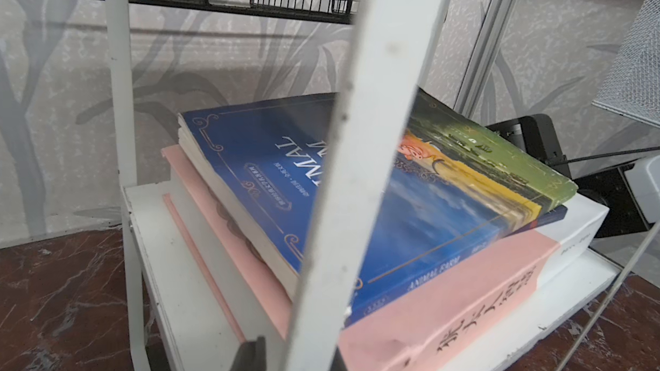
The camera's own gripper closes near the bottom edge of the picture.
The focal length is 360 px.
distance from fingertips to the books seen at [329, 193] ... 6.4 centimeters.
